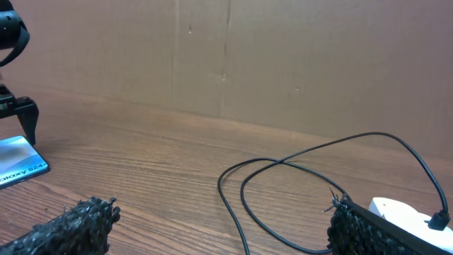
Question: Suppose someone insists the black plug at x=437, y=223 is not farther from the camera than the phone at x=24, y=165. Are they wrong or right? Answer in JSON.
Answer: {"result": "right"}

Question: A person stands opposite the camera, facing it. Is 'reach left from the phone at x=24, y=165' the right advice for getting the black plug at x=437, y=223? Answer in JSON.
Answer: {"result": "yes"}

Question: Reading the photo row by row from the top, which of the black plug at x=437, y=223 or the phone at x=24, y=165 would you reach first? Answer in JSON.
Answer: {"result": "the phone"}

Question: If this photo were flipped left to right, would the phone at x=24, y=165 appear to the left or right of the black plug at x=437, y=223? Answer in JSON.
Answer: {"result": "right"}

